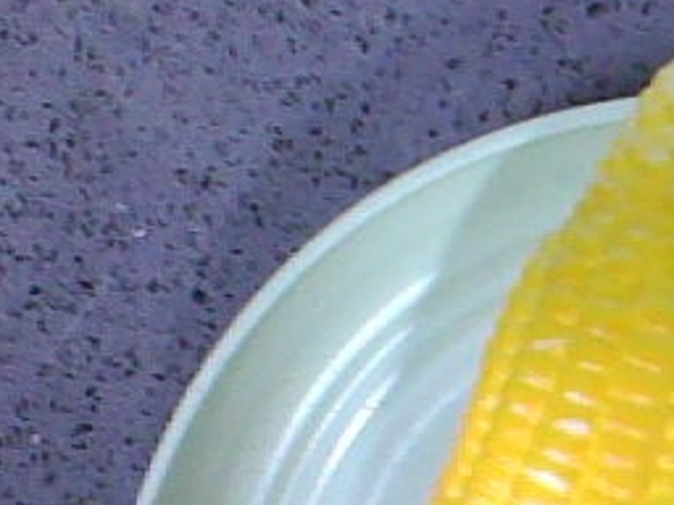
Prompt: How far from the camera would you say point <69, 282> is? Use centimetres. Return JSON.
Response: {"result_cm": 24.9}

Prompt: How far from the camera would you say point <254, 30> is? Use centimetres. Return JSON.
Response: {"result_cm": 23.6}

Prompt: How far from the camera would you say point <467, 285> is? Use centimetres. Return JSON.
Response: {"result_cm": 21.1}

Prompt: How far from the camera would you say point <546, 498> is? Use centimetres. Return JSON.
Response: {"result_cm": 15.1}

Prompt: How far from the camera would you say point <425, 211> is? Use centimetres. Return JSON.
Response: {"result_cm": 20.1}

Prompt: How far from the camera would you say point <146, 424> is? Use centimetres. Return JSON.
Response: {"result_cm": 24.0}

